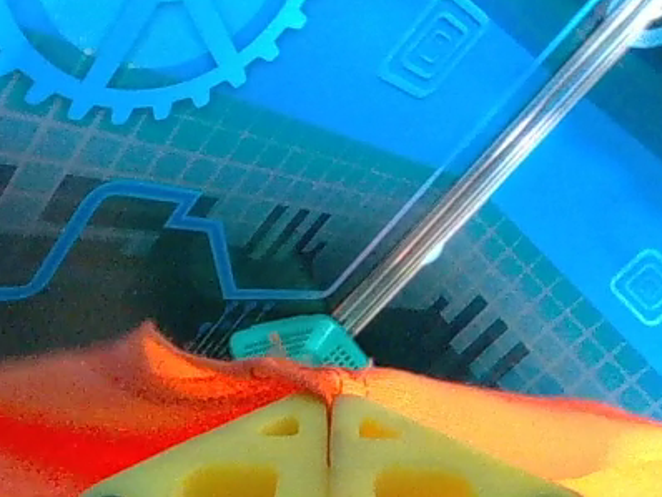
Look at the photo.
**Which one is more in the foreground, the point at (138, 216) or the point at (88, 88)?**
point at (88, 88)

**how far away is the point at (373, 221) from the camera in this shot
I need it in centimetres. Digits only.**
88.7

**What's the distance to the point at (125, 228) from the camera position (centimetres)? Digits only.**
60.7

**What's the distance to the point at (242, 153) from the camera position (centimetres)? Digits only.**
62.2

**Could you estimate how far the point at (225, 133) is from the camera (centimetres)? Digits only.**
58.7

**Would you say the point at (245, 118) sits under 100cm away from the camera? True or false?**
true

